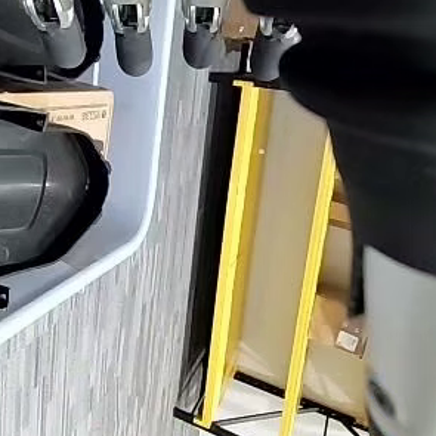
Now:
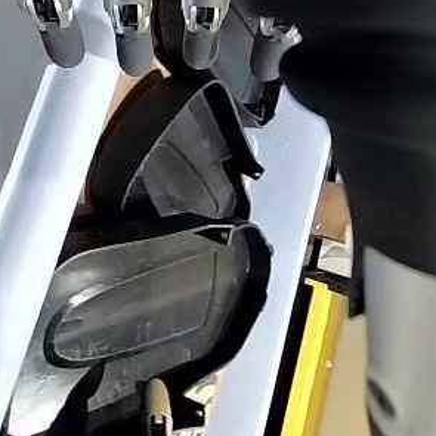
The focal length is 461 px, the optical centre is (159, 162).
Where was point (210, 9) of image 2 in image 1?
on the gripper
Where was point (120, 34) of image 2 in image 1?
on the gripper
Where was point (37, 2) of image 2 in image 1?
on the gripper
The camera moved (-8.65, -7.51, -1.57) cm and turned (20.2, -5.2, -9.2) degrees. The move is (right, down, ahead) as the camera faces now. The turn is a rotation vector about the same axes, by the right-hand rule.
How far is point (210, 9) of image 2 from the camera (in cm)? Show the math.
Same point in image 1: it moves with the camera, so can't triangulate
Depth by eye ~ 14.9 cm
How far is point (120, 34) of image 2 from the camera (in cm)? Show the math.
Same point in image 1: it moves with the camera, so can't triangulate
Depth by eye ~ 16.5 cm
